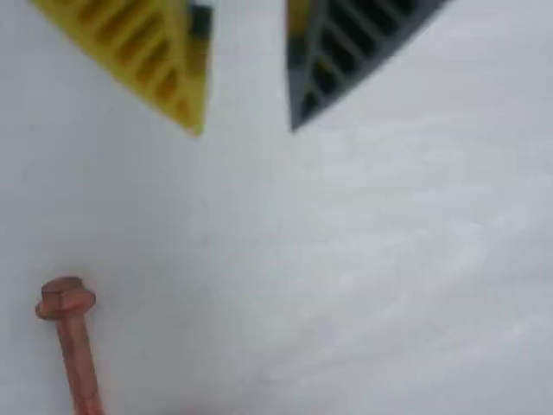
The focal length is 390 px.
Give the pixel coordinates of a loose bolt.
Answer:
(74, 345)

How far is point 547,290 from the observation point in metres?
0.241
